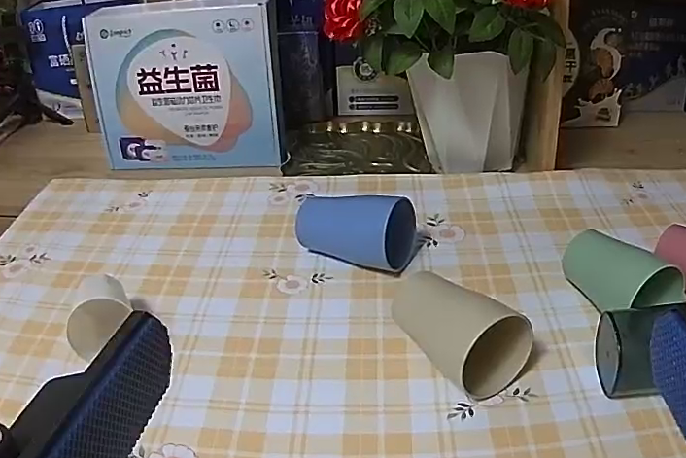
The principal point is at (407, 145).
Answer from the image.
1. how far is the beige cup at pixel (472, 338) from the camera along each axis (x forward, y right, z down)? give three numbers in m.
[0.392, 0.044, 0.135]
